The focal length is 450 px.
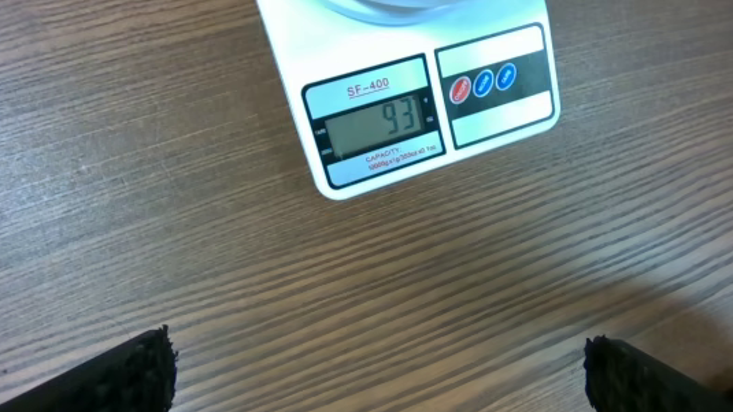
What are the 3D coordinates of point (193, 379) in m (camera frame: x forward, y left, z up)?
(0.247, 0.094, -0.095)

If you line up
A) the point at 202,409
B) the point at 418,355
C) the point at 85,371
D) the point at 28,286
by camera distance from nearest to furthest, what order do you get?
the point at 85,371, the point at 28,286, the point at 202,409, the point at 418,355

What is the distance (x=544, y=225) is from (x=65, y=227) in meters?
0.269

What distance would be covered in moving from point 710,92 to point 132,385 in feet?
1.234

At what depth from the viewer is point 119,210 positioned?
22.9 cm

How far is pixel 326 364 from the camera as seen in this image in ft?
0.861

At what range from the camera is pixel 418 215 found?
10.35 inches

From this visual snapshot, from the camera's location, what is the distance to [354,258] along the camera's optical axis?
0.258 m

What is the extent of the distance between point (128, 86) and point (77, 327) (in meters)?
0.124

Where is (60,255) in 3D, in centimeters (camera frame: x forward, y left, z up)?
(22.6, 15.0, -2.4)

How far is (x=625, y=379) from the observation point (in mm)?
83

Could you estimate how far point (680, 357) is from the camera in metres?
0.322

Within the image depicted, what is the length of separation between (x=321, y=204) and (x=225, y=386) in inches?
4.50

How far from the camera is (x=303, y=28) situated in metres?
0.214

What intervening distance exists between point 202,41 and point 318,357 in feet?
0.600

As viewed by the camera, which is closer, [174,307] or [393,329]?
[174,307]

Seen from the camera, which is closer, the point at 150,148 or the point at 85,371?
the point at 85,371

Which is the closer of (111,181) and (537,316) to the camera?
(111,181)

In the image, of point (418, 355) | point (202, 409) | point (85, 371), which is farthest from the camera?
point (418, 355)

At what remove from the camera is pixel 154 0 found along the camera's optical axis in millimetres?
221

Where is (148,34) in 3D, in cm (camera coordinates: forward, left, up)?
(22.2, 10.7, 8.4)

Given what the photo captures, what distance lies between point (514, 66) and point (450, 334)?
165 millimetres

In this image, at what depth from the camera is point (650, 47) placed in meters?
0.283
